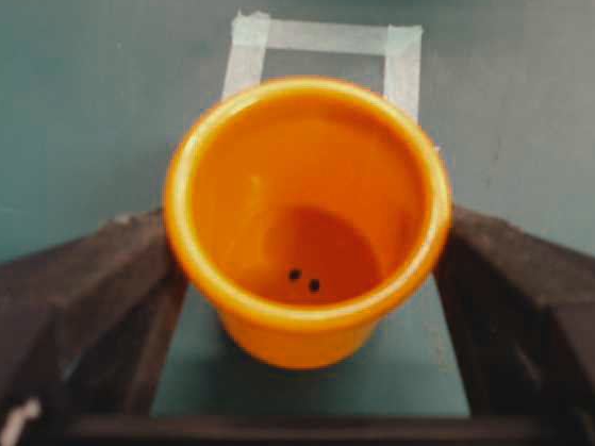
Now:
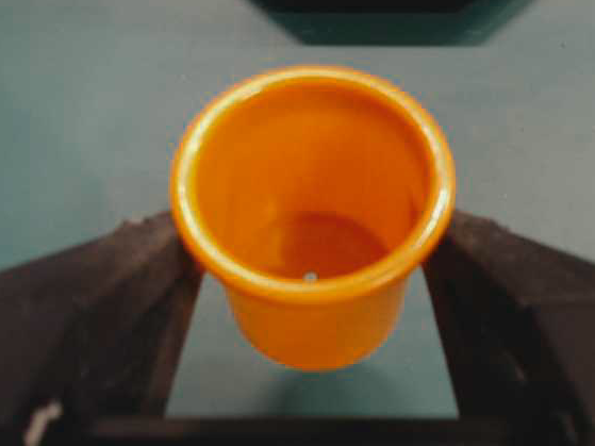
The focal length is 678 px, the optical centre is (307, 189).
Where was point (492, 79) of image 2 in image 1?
out of view
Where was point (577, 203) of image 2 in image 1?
out of view
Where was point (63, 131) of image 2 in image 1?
out of view
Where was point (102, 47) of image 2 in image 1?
out of view
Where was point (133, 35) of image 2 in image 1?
out of view
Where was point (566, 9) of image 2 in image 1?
out of view
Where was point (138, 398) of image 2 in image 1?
on the gripper
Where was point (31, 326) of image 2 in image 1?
on the gripper
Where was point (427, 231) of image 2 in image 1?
moved
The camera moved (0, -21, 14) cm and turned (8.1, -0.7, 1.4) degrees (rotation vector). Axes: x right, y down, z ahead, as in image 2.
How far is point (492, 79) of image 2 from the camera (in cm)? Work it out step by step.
In image 1: out of view, so can't triangulate
Estimated depth ≈ 25.4 cm
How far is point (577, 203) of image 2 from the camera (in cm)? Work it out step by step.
In image 1: out of view, so can't triangulate
Estimated depth ≈ 22.0 cm
